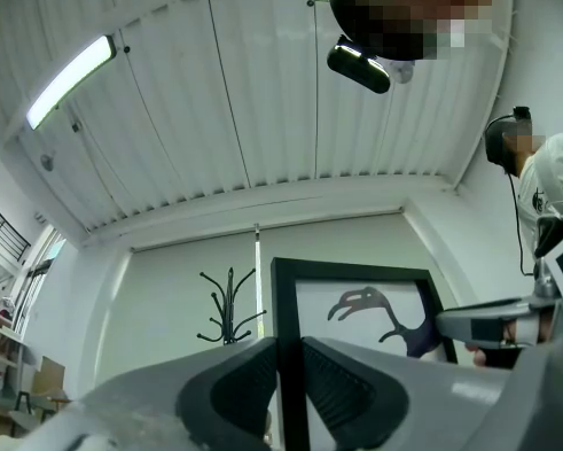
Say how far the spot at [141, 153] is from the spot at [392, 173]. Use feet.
8.9 ft
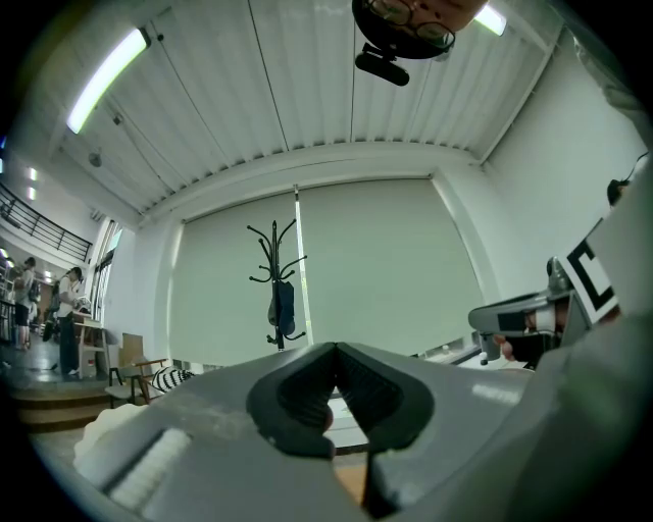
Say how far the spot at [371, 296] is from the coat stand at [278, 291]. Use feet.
2.6 ft
